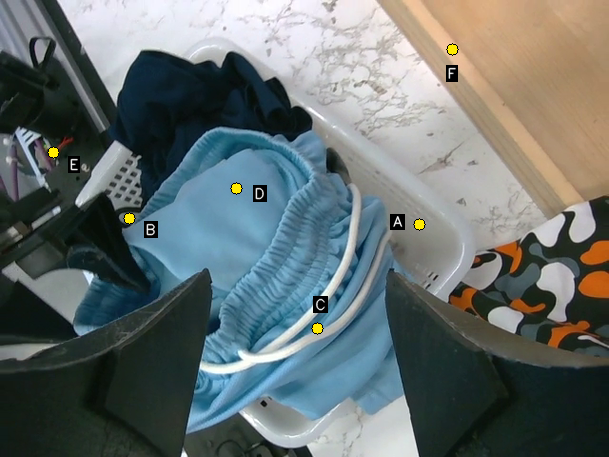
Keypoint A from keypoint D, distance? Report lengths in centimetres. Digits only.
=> 18.7
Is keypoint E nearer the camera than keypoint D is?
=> No.
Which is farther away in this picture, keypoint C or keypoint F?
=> keypoint F
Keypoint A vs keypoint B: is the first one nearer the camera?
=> Yes.
